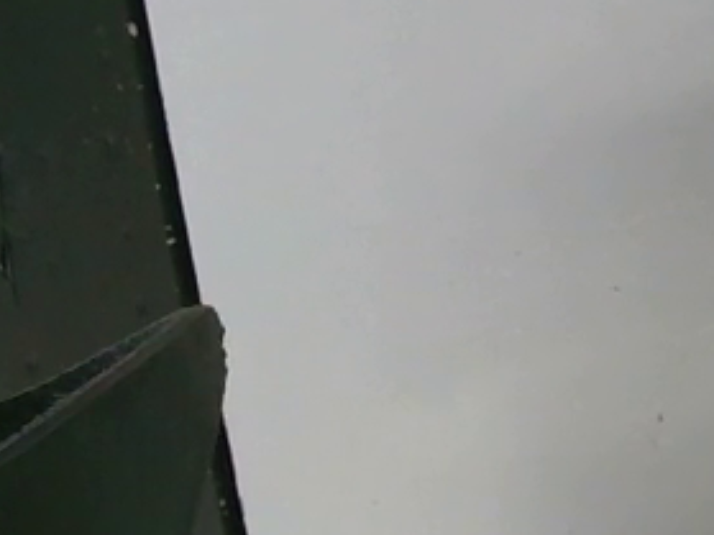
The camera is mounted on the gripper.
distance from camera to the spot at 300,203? 0.332 m
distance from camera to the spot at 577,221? 0.296 m
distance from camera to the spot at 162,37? 0.359 m
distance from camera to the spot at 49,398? 0.115 m
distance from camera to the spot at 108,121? 0.361 m
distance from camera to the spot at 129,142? 0.357 m
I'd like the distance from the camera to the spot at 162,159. 0.354 m
